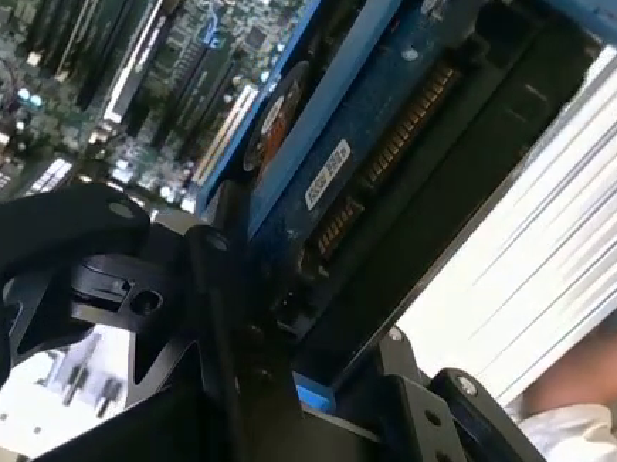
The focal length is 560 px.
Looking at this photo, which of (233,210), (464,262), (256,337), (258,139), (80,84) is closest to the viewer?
(256,337)

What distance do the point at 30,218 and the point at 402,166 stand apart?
63mm

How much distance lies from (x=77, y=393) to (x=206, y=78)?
0.355m

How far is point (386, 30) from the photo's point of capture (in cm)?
11.4

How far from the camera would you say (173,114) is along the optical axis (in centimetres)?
41.7

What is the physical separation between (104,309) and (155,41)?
26.4 centimetres

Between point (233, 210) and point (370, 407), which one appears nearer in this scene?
point (370, 407)

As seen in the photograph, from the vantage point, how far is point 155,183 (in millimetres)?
443

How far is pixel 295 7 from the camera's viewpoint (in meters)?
0.387

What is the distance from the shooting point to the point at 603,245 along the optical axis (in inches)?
20.27

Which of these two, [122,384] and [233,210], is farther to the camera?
[122,384]

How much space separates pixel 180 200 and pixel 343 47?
0.342m

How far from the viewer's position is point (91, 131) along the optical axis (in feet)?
1.158

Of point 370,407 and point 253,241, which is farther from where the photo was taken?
point 253,241

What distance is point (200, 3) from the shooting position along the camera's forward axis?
38.3 cm

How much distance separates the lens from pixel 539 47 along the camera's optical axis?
0.297 feet

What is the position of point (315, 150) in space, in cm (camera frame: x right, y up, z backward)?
(0.1, 1.7, -12.1)

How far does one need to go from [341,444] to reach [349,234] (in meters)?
0.037

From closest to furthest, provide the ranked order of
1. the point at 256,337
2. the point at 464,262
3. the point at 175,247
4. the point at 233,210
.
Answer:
the point at 256,337
the point at 175,247
the point at 233,210
the point at 464,262

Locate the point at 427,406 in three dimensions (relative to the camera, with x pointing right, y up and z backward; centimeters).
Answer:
(2.0, -3.0, -9.6)

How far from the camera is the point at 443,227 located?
0.100 meters

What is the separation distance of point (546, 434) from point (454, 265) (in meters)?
0.375

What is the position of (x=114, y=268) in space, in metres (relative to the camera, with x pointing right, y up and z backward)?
(-0.035, -0.007, -0.100)
